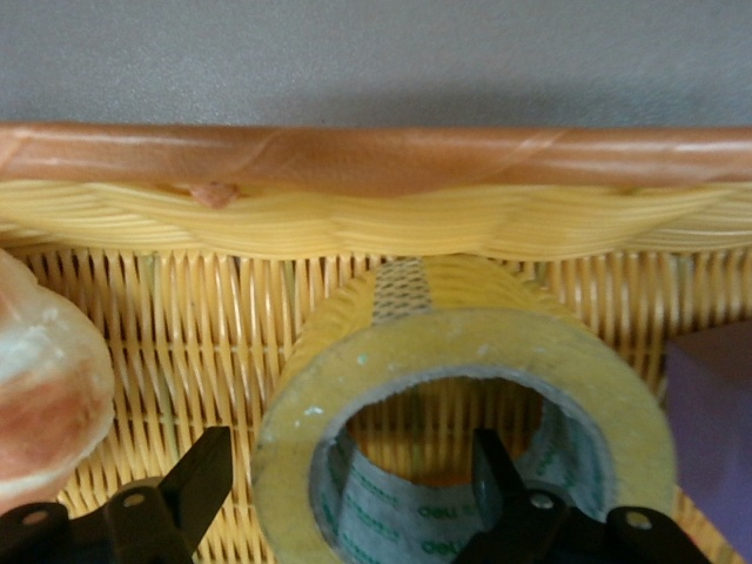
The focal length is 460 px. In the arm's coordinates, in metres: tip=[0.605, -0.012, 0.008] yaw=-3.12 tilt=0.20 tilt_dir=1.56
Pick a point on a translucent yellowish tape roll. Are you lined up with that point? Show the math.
Translucent yellowish tape roll: at (469, 388)
Spot straight below the gripper: (351, 459)
Gap right in the image: about 0.044 m
Gap up in the image: about 0.022 m
Image right, in the arm's axes = (cos(yaw), sin(yaw)) = (cos(-3.12), sin(-3.12)) = (-1.000, -0.022)
Image up, in the arm's axes = (-sin(yaw), cos(yaw)) = (0.022, -1.000)
Move = gap right * image right + gap up * image up = 0.044 * (-1.000, -0.022) + 0.022 * (0.022, -1.000) = (-0.044, -0.023) m
Goal = tip + move = (0.605, -0.012) + (-0.044, -0.023) = (0.561, -0.035) m
Length of the move = sqrt((-0.044)^2 + (-0.023)^2) = 0.050 m
Lined up (within 0.02 m)? 0.050 >= 0.02, so no
